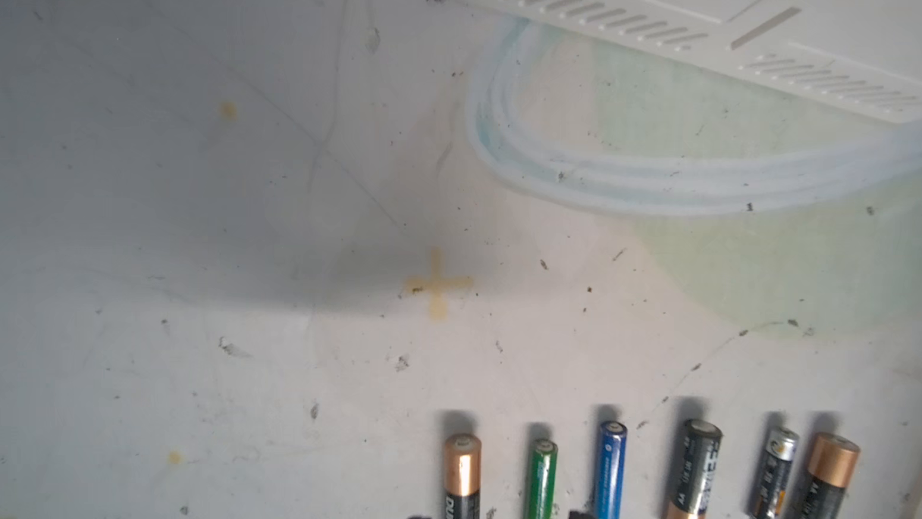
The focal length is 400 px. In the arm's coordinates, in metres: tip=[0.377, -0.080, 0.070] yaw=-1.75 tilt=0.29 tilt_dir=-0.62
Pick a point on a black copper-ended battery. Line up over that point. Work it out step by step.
Black copper-ended battery: pixel (462, 446)
Where the gripper would land: (480, 398)
Error right in the image ~ -0.007 m
Error up in the image ~ -0.013 m
Image right, in the arm's axes = (cos(yaw), sin(yaw)) = (cos(-1.75), sin(-1.75)) = (-0.178, -0.984)
Image up, in the arm's axes = (-sin(yaw), cos(yaw)) = (0.984, -0.178)
Move = error right * image right + error up * image up = -0.007 * (-0.178, -0.984) + (-0.013) * (0.984, -0.178) = (-0.012, 0.009) m
Target = tip + move = (0.377, -0.080) + (-0.012, 0.009) = (0.365, -0.071) m
Distance to move = sqrt((-0.012)**2 + 0.009**2) = 0.015 m
Lined up before moving (within 0.02 m)? 0.015 < 0.02, so yes
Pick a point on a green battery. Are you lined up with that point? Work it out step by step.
Green battery: pixel (541, 471)
Where the gripper would land: (480, 398)
Error right in the image ~ 0.023 m
Error up in the image ~ -0.024 m
Image right, in the arm's axes = (cos(yaw), sin(yaw)) = (cos(-1.75), sin(-1.75)) = (-0.178, -0.984)
Image up, in the arm's axes = (-sin(yaw), cos(yaw)) = (0.984, -0.178)
Move = error right * image right + error up * image up = 0.023 * (-0.178, -0.984) + (-0.024) * (0.984, -0.178) = (-0.028, -0.018) m
Target = tip + move = (0.377, -0.080) + (-0.028, -0.018) = (0.349, -0.098) m
Distance to move = sqrt((-0.028)**2 + (-0.018)**2) = 0.033 m
Lined up (within 0.02 m)? 0.033 >= 0.02, so no
